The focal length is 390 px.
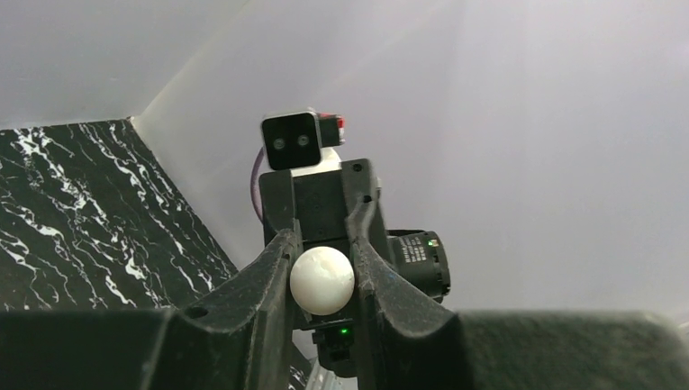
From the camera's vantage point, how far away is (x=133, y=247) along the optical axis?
66.2 cm

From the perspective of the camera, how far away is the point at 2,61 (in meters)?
0.475

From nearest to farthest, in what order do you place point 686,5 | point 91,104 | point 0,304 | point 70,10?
point 0,304 < point 70,10 < point 686,5 < point 91,104

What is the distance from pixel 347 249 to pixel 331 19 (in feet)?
2.048

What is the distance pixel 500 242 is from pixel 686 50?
429mm

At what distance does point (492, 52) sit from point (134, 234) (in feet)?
2.342

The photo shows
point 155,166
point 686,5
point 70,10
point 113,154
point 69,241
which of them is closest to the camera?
point 70,10

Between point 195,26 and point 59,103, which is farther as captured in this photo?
point 195,26

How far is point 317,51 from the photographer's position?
769mm

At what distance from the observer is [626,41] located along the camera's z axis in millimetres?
644

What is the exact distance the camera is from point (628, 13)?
0.634 meters

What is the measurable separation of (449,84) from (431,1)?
0.492 ft

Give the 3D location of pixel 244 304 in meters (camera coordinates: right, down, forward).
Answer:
(-0.020, 0.022, 0.078)

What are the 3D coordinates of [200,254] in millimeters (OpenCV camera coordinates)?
(-300, 124, 799)

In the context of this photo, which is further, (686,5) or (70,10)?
(686,5)

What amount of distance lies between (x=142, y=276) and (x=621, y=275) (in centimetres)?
89.9

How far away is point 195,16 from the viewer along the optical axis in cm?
70.0

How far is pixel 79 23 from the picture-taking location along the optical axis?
51.6 centimetres

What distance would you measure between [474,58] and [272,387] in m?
0.723

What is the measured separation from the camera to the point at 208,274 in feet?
2.586

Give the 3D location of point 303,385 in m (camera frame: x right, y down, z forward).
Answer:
(-0.091, 0.415, 0.847)

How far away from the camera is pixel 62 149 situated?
0.644m
